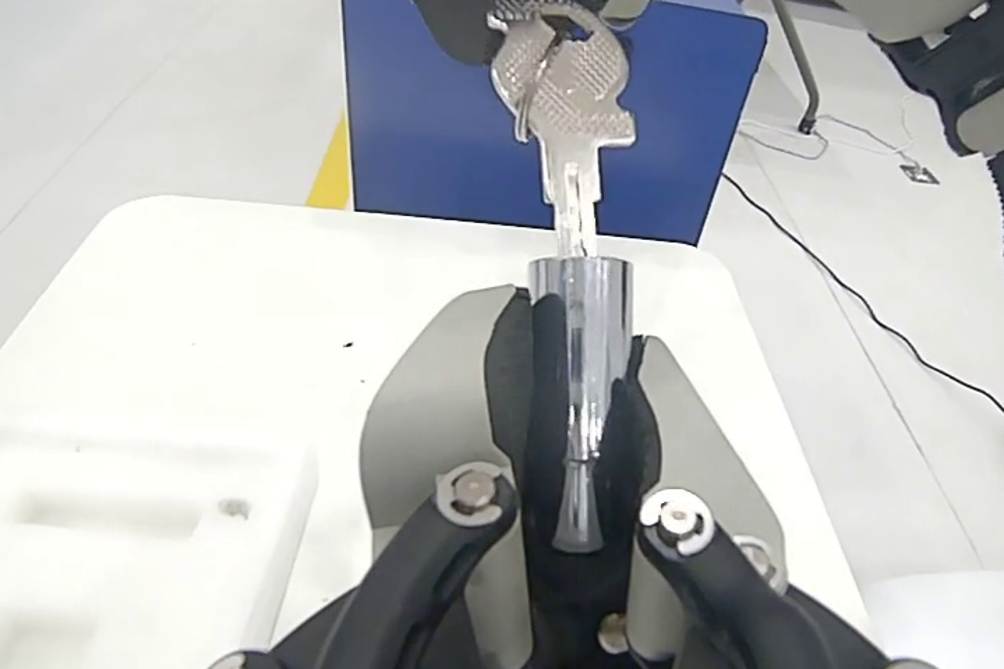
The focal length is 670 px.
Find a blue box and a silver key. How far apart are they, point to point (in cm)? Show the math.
Blue box: at (421, 63), depth ≈ 64.1 cm
Silver key: at (569, 113), depth ≈ 13.4 cm
Gap in the image plane ≈ 27.5 cm
Depth gap = 64.1 − 13.4 = 50.7 cm
Distance = √(gap in the image plane² + depth gap²) = √(27.5² + 50.7²) = 57.7 cm
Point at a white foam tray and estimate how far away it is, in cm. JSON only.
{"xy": [2, 577], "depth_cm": 32.5}
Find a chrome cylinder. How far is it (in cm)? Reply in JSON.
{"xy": [576, 386], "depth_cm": 11.0}
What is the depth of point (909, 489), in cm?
134.4
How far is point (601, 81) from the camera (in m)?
0.135
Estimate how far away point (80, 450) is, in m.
0.387
